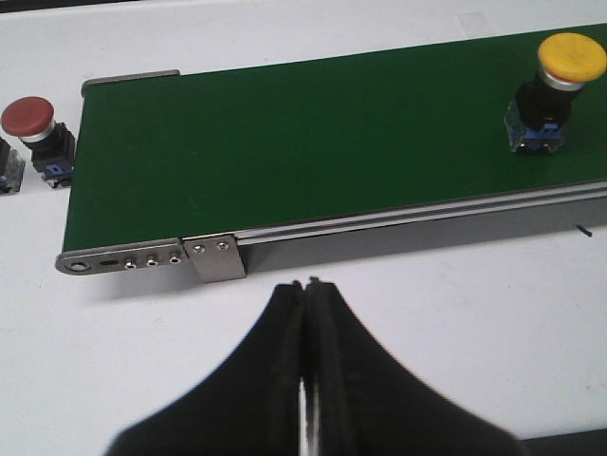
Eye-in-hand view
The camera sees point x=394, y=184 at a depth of 0.320 meters.
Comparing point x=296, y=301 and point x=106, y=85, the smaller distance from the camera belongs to point x=296, y=301.
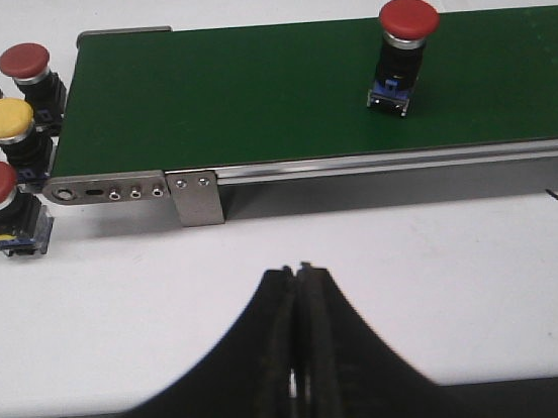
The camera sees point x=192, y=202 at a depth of 0.370 meters.
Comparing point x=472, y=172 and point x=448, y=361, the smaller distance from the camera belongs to point x=448, y=361.
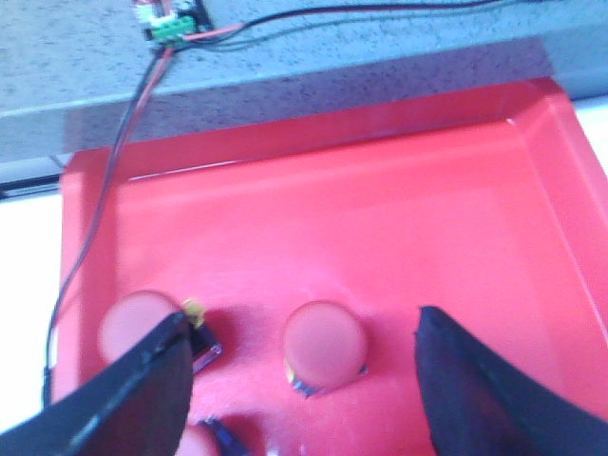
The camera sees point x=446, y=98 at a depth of 0.300 meters.
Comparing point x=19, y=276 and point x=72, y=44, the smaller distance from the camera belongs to point x=72, y=44.
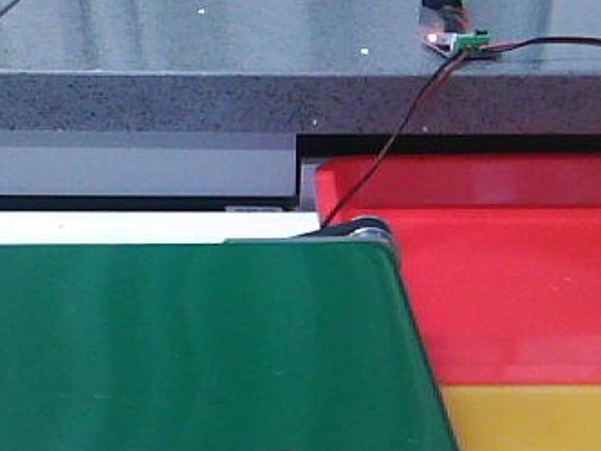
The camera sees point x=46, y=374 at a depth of 0.309 meters.
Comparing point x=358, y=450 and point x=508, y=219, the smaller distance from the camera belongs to point x=358, y=450.
